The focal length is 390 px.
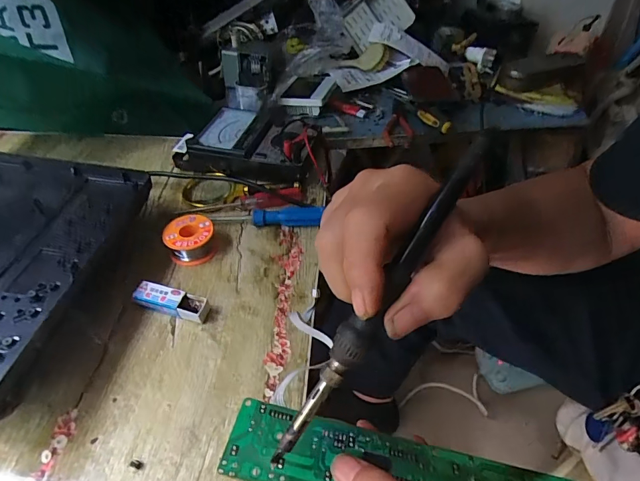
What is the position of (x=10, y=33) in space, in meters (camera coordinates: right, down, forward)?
(-0.458, -0.306, 0.576)

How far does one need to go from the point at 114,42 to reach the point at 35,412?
69.2cm

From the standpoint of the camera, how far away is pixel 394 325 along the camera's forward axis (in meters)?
0.197

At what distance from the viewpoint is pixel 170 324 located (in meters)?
0.380

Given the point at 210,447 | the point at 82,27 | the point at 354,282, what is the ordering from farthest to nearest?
the point at 82,27 → the point at 210,447 → the point at 354,282

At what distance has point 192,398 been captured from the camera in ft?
1.087

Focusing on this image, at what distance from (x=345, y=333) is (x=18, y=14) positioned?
71.0 centimetres

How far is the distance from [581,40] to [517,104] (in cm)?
34.5

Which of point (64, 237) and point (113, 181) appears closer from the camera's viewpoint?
point (64, 237)

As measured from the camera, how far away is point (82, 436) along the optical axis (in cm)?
30.9

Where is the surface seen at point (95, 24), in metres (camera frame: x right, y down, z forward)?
(-0.418, -0.402, 0.725)

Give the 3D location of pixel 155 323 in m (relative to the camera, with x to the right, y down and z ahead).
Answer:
(-0.161, 0.081, 0.382)

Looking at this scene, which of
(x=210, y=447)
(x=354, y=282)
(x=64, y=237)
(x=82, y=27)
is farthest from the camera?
(x=82, y=27)

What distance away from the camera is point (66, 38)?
615mm

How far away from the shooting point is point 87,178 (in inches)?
17.57

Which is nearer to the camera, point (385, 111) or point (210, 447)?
point (210, 447)

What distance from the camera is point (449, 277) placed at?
199 mm

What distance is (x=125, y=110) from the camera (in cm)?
62.5

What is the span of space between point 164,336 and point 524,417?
73.1 cm

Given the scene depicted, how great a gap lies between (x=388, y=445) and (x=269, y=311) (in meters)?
0.187

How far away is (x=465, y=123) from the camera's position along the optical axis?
2.342 ft

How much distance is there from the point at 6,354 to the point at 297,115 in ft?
1.772

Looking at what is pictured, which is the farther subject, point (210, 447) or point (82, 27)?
point (82, 27)
